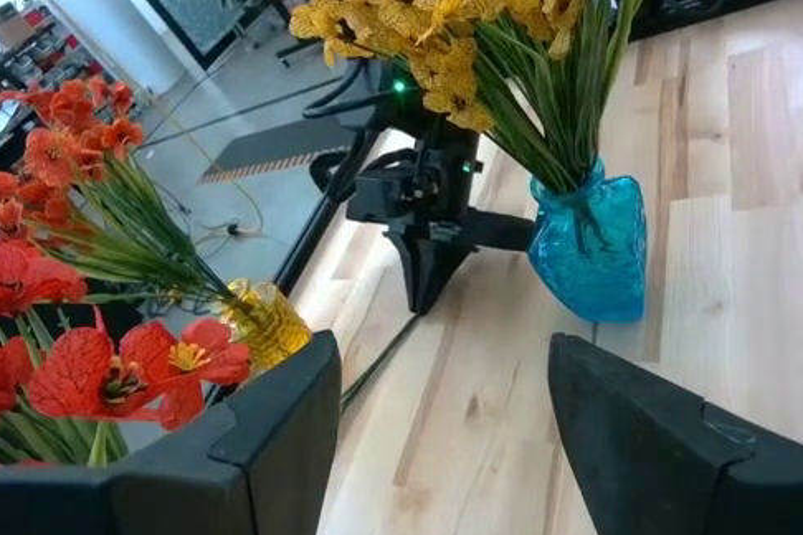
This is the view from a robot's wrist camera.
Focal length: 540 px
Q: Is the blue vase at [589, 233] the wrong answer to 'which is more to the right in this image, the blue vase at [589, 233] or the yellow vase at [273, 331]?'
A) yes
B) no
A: B)
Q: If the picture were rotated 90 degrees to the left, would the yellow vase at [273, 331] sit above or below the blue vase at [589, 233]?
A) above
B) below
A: B)
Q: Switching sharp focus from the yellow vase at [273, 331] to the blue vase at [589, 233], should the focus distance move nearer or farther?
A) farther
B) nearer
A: B)
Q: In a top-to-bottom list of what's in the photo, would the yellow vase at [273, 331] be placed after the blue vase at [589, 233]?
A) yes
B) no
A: A)
